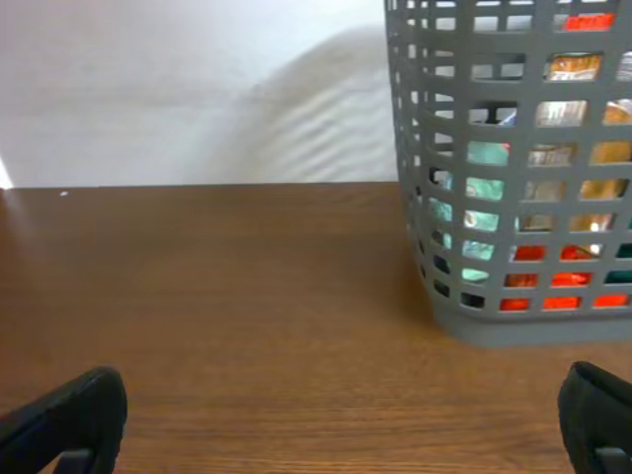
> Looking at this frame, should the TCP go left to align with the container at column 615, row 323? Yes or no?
no
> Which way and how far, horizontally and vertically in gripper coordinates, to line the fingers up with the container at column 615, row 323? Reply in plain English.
The alignment correction needed for the container at column 615, row 323 in the gripper's frame is 20.3 cm right and 13.0 cm down.
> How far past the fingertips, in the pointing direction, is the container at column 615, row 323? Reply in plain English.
The fingertips would draw even with the container at column 615, row 323 after a forward move of 19.4 cm.
